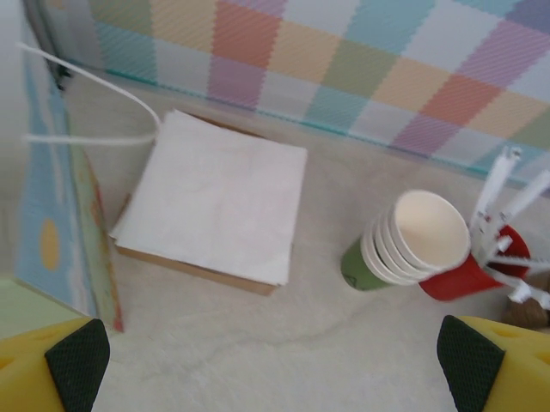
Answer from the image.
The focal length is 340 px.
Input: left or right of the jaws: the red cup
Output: right
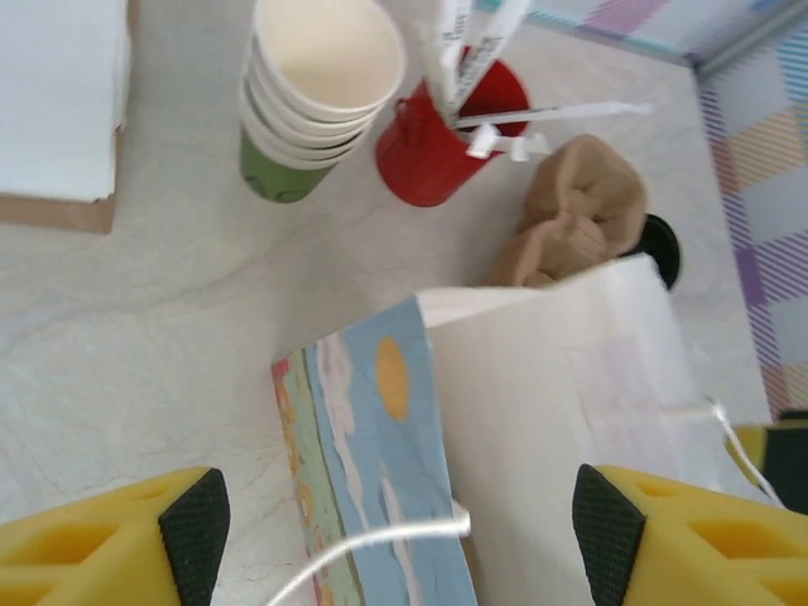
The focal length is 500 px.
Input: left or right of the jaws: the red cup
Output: right
